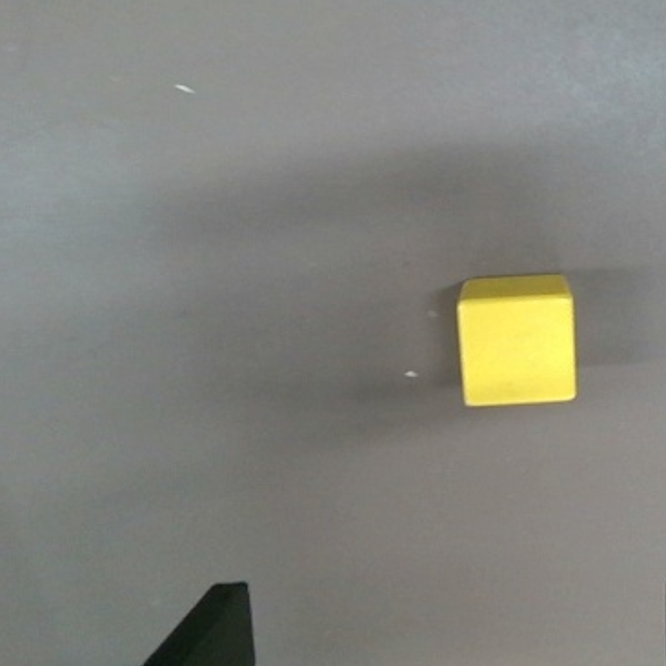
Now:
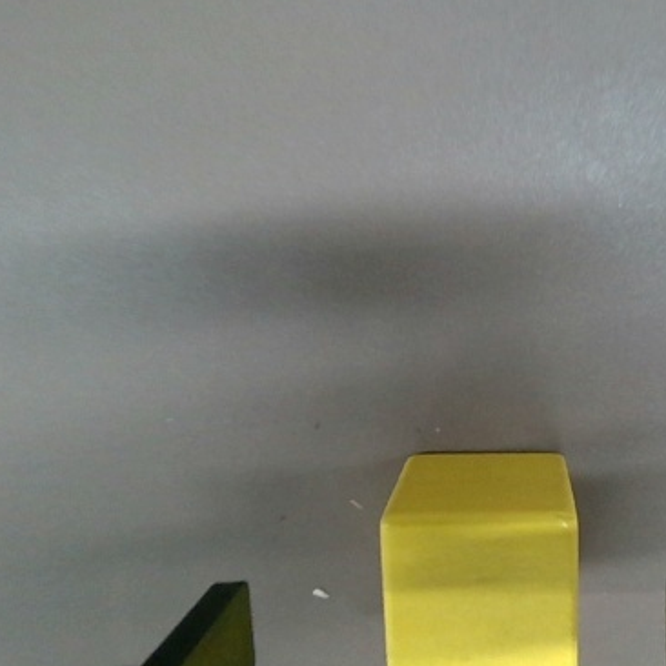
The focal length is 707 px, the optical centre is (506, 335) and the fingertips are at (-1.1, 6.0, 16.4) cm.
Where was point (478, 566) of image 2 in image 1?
[515, 327]
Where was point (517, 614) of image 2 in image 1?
[539, 354]
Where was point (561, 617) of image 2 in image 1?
[566, 355]
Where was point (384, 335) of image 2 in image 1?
[447, 205]
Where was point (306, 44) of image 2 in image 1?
[391, 14]
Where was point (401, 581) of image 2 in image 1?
[470, 338]
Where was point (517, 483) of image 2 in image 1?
[535, 286]
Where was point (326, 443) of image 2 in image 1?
[412, 277]
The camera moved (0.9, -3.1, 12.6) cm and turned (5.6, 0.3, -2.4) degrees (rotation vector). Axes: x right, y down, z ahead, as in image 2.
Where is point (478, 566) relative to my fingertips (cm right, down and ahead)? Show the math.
Same point in image 1: (515, 327)
Lens distortion: small
Corrected for the turn = (515, 327) rotated by (-5.6, -0.3, 2.4) degrees = (510, 397)
Shift in y = 397 - 566 = -169 px
Pixels from centre = 397 - 335 = 62 px
Depth = (focal length * move down - pixels from centre * move ahead) / shift = (707 * (-3.1) - 62 * 12.6) / (-169) = (-2191.7 - 781.2) / (-169) = -2972.9 / (-169) = 17.6 cm
Right of the camera = (x - centre x) * depth / focal length = (478 - 506) * 17.6 / 707 = -0.7 cm
Down from the camera = (y - centre y) * depth / focal length = (566 - 335) * 17.6 / 707 = 5.8 cm
From the fingertips = (right, down, depth) - fingertips = (-0.7, 5.8, 17.6) - (-1.1, 6.0, 16.4) = (0.4, -0.2, 1.2) cm
Between the fingers? maybe
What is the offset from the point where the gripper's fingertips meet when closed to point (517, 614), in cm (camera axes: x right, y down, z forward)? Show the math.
Same point in image 1: (539, 354)
Lens distortion: small
Corrected for the turn = (539, 354) rotated by (-5.6, -0.3, 2.4) degrees = (533, 425)
Shift in y = 425 - 614 = -189 px
Pixels from centre = 425 - 335 = 90 px
Depth = (focal length * move down - pixels from centre * move ahead) / shift = (707 * (-3.1) - 90 * 12.6) / (-189) = (-2191.7 - 1134) / (-189) = -3325.7 / (-189) = 17.6 cm
Right of the camera = (x - centre x) * depth / focal length = (517 - 506) * 17.6 / 707 = 0.3 cm
Down from the camera = (y - centre y) * depth / focal length = (614 - 335) * 17.6 / 707 = 6.9 cm
From the fingertips = (right, down, depth) - fingertips = (0.3, 6.9, 17.6) - (-1.1, 6.0, 16.4) = (1.4, 0.9, 1.2) cm
Between the fingers? maybe
